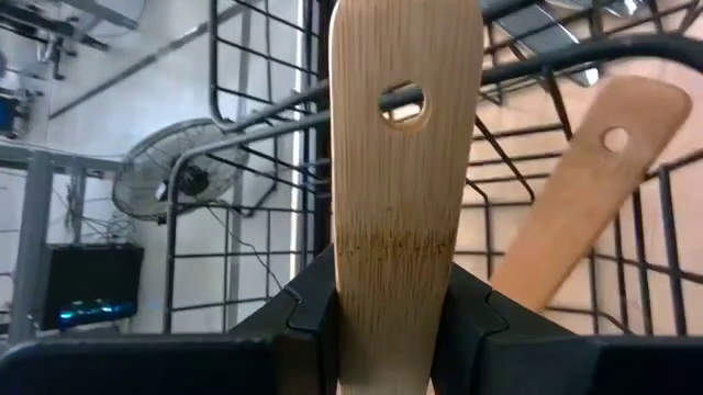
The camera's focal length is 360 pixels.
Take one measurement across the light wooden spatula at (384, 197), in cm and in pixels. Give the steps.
Actual size ≈ 2.3 cm
Edge pixels: (333, 197), (460, 197)
Size in the image = 460 - 333 = 127 px
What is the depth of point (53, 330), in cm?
201.7
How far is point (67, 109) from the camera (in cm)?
338.4
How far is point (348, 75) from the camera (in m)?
0.06
